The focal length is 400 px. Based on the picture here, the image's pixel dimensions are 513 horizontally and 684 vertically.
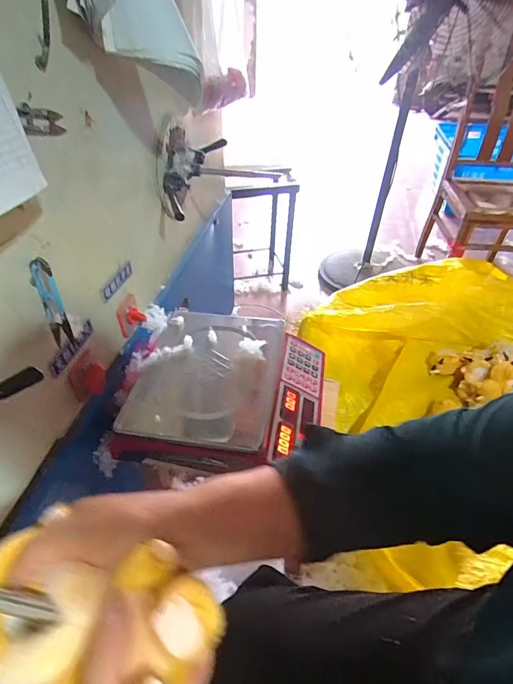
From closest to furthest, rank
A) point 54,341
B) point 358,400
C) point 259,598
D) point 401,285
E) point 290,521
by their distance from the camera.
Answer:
point 290,521 → point 259,598 → point 54,341 → point 358,400 → point 401,285

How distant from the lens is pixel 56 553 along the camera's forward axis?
0.248 m

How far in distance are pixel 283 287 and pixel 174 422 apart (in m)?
1.283

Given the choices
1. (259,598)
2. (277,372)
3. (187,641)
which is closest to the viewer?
(187,641)

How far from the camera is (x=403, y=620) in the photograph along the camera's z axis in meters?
0.395

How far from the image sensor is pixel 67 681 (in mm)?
208

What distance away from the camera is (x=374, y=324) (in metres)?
1.279

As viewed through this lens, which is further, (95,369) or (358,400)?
(358,400)

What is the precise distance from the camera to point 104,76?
20.77 inches

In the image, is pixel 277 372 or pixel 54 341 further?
pixel 277 372

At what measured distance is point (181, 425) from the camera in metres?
0.582

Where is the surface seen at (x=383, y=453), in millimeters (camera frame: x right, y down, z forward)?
(99, 87, 310)

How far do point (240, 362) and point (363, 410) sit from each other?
646mm

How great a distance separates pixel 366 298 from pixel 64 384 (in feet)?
3.612

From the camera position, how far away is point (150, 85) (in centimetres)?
63.5

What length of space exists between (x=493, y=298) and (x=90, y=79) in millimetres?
1454

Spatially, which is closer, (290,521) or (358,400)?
(290,521)

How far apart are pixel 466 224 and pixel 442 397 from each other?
749 millimetres

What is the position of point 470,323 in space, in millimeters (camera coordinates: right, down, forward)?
(773, -67, 1436)

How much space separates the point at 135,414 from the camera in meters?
0.591

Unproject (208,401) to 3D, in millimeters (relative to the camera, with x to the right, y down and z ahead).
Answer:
(-75, 92, 615)

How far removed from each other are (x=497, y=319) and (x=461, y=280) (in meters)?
0.191

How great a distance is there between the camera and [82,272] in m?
0.563
